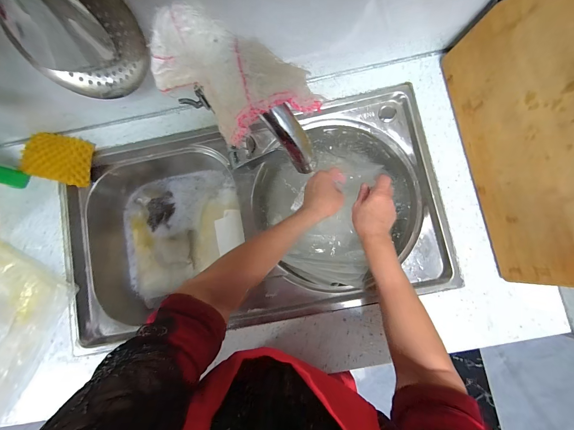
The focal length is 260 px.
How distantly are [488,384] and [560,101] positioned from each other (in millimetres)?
1216

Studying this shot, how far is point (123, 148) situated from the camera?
55.2 cm

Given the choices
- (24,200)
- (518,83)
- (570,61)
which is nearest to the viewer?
(570,61)

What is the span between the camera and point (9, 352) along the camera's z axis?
0.462 metres

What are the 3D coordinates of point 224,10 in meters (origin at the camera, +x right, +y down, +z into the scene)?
(-0.131, -0.425, 0.557)

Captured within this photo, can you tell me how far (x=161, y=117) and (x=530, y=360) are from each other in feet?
5.270

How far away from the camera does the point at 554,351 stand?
105.0cm

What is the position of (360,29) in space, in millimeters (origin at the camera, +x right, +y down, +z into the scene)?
(163, -413, 597)

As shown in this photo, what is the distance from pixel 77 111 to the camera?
1.680 feet

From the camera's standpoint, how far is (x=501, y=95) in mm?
428

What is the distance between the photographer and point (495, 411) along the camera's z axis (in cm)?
105.6

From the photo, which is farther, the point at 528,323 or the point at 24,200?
the point at 24,200

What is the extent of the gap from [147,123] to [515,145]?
66.2 cm

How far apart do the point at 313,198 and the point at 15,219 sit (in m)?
0.593

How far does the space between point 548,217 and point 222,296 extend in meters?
0.488

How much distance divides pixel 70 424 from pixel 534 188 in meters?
0.600

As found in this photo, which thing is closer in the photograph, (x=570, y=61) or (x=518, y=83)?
(x=570, y=61)

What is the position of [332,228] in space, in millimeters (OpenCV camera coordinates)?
(96, 29, 556)

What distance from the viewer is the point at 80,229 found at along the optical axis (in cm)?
53.8

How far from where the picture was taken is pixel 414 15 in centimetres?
55.3

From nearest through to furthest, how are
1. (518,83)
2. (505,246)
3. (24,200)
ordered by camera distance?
(518,83)
(505,246)
(24,200)

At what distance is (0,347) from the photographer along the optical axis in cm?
45.3
